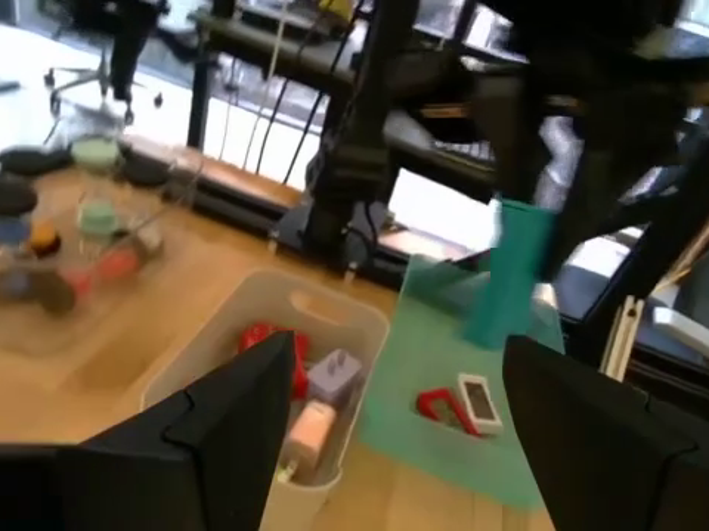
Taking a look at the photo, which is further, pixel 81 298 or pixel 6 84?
pixel 6 84

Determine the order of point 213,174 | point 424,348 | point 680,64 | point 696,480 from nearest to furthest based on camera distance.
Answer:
point 696,480 → point 680,64 → point 424,348 → point 213,174

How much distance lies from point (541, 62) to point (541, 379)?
0.571 ft

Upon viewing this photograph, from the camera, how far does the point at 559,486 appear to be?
0.269 feet

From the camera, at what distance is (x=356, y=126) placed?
536 mm

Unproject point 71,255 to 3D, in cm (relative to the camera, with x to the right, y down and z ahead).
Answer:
(-30.3, -1.0, 50.7)

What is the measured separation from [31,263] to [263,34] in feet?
2.545

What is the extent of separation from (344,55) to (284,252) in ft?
1.955

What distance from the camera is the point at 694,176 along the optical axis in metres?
0.491

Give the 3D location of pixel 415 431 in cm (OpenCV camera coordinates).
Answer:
(5.0, 13.5, 38.7)

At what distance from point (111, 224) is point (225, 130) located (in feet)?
7.138

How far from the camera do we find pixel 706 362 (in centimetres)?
64.4

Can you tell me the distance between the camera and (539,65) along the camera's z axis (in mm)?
212

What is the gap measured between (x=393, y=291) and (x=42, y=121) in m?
2.647

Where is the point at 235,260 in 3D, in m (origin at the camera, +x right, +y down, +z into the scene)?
(-0.146, -0.006, 0.586)

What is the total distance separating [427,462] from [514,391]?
13.34 inches

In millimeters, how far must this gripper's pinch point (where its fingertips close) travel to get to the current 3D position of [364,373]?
323

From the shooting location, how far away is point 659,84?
0.192 m

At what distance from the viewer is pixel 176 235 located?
1.944 ft

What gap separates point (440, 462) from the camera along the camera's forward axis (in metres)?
0.400

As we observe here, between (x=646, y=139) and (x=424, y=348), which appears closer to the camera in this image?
(x=646, y=139)

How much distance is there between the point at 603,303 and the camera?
57.7 cm

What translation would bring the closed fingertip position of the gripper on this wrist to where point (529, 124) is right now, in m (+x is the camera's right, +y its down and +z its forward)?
(0.070, -0.084, 0.109)

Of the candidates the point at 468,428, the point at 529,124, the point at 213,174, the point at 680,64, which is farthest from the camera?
the point at 213,174

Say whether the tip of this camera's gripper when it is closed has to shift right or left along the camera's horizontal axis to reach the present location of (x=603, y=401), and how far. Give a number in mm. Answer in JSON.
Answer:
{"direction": "right", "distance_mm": 28}

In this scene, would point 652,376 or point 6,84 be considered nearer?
point 652,376

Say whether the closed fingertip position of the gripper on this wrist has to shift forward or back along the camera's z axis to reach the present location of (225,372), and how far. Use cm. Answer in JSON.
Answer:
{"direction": "back", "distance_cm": 2.7}
